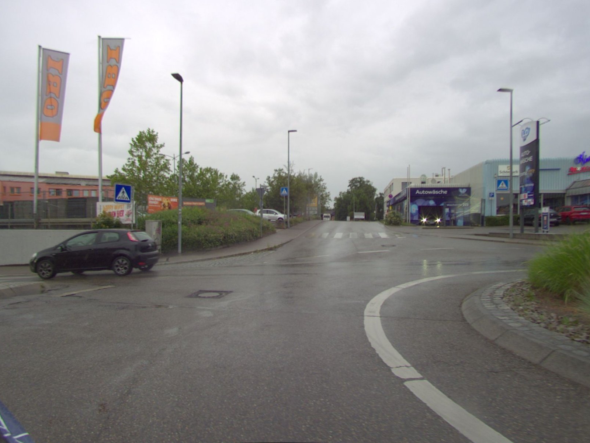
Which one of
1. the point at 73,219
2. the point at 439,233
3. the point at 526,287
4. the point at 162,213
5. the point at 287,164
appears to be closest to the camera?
the point at 526,287

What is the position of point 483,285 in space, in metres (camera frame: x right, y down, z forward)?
(4.13, 1.37, 8.24)

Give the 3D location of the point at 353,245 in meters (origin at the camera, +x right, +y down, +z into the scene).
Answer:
(3.09, 1.22, 19.53)

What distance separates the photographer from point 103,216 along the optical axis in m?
16.4

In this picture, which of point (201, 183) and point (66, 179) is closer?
point (201, 183)

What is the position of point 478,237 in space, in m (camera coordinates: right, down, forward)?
(10.66, 0.92, 21.77)

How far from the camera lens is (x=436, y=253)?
15699 mm

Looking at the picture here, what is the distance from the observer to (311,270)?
11.5m

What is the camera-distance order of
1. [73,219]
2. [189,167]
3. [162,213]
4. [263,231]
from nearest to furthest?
[73,219]
[162,213]
[263,231]
[189,167]

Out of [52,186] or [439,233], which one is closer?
[439,233]

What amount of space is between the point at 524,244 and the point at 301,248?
10892 millimetres

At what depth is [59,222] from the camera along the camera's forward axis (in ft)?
56.7

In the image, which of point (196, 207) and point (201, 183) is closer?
point (196, 207)

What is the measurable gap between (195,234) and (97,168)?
17.3 ft

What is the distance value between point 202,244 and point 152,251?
259 inches

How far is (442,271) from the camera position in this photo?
10618 mm

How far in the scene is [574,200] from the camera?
34468 mm

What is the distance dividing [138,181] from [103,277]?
95.2 feet

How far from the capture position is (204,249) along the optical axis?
17.5m

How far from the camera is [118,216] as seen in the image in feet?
53.8

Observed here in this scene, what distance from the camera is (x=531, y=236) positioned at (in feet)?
66.5

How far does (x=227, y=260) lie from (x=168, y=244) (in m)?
4.25

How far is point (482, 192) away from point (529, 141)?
1641cm
